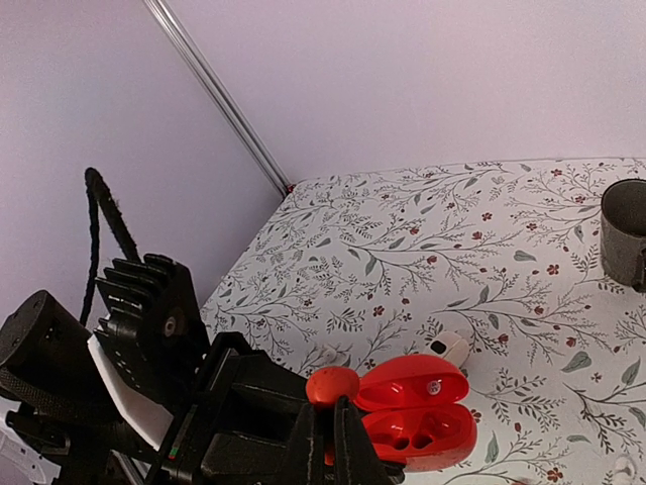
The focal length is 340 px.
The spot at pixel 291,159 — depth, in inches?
32.7
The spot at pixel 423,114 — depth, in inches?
21.9
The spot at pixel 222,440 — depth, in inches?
4.9
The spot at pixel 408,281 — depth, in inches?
18.3
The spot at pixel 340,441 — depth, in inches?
2.8
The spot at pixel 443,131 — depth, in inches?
22.1
